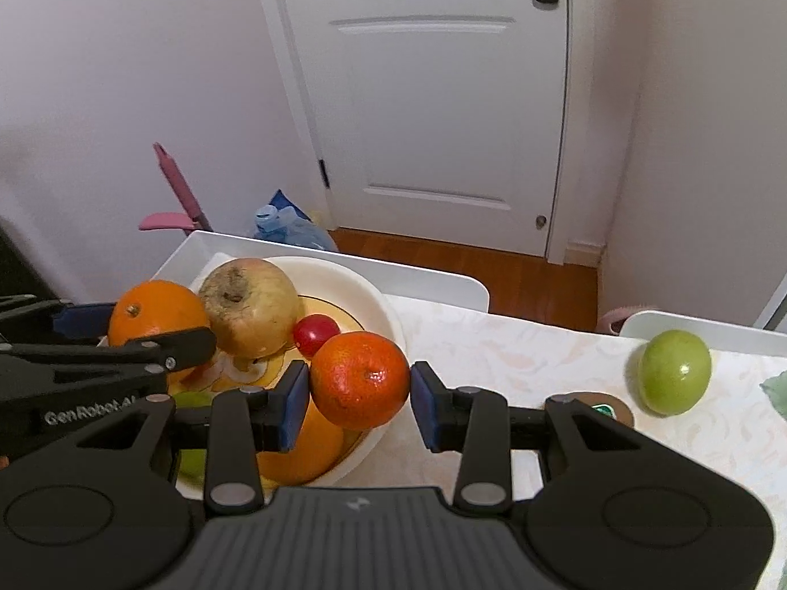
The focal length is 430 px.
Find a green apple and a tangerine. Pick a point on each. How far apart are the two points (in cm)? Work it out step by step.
Green apple: pixel (672, 376), depth ≈ 20.4 cm
Tangerine: pixel (358, 373), depth ≈ 13.3 cm
Offset across the image ≈ 19.8 cm
Depth offset = 20.4 − 13.3 = 7.1 cm
Straight-line distance = √(offset across the image² + depth offset²) = √(19.8² + 7.1²) = 21.0 cm
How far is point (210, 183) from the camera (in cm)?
104.0
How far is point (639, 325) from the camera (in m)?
0.25
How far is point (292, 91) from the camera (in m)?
1.24
